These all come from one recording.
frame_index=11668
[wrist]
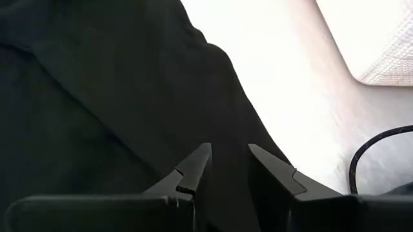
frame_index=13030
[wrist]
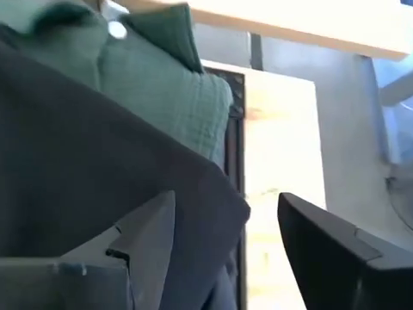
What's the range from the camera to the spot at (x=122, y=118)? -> About 5.6 inches
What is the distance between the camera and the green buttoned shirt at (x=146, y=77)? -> About 7.1 inches
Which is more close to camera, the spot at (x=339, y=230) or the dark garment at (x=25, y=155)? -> The spot at (x=339, y=230)
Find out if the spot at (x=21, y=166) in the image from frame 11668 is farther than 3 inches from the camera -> Yes
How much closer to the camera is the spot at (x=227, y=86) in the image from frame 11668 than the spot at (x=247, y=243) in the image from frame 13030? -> 2.0 inches
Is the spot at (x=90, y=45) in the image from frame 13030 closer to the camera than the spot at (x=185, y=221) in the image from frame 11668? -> No
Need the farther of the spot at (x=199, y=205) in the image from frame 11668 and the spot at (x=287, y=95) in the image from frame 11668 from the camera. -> The spot at (x=287, y=95) in the image from frame 11668
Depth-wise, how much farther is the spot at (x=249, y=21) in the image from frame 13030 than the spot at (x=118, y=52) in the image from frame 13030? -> About 7.6 inches
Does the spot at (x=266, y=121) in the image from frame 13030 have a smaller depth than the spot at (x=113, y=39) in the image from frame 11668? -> No
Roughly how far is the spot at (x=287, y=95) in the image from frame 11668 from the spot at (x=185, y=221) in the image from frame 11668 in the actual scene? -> About 8.2 inches
